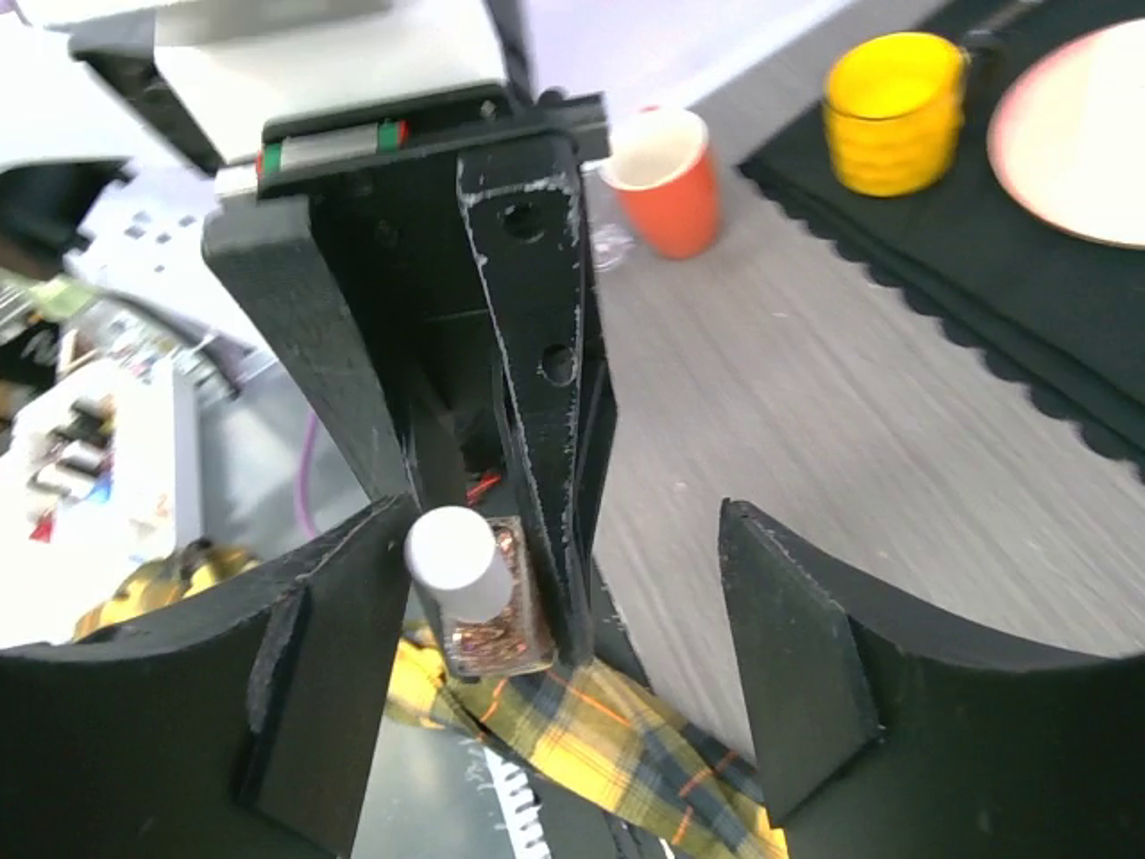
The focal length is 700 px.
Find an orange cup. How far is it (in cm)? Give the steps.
Pixel: (662, 170)
Opposite edges: (646, 109), (675, 259)
Span in pixels = sqrt((675 - 646)**2 + (259 - 109)**2) = 153 px
Actual span ~ 12.1 cm
Depth = focal length * actual span / span in pixels = 700 * 12.1 / 153 = 55.4 cm
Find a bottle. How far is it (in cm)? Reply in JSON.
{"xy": [467, 559], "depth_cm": 12.4}
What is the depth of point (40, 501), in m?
0.734
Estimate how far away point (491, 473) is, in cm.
58.3
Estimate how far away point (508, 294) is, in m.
0.138
